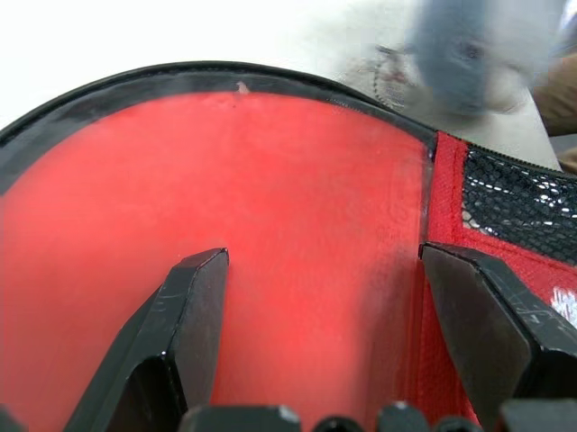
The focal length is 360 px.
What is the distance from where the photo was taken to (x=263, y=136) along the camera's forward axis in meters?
0.134

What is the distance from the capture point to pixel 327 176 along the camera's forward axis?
0.130 metres

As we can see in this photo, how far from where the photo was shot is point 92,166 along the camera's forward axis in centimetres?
12.4

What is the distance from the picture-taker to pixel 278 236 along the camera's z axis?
0.117m

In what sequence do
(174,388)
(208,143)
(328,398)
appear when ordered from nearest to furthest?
(174,388) < (328,398) < (208,143)

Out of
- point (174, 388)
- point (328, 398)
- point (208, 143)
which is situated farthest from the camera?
point (208, 143)

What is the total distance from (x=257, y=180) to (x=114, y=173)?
1.99 inches

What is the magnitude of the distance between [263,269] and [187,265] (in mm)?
31

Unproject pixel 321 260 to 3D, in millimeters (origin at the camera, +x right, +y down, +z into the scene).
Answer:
(10, 14, 113)

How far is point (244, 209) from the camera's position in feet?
0.399

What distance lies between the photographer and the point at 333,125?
0.467ft

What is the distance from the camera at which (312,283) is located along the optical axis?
0.108 metres

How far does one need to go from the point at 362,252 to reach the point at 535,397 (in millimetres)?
61

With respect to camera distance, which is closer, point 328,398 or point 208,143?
point 328,398

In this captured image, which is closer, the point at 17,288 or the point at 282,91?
the point at 17,288

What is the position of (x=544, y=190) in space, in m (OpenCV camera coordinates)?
(0.091, -0.010, 0.126)

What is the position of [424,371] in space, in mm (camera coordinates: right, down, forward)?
(34, 39, 90)

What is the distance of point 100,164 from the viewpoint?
12.5 centimetres

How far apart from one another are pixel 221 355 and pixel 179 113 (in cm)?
9.5

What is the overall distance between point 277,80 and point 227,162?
0.044 meters

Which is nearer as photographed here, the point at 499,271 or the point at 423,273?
the point at 499,271

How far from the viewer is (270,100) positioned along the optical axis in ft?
0.462

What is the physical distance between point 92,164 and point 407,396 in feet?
0.406
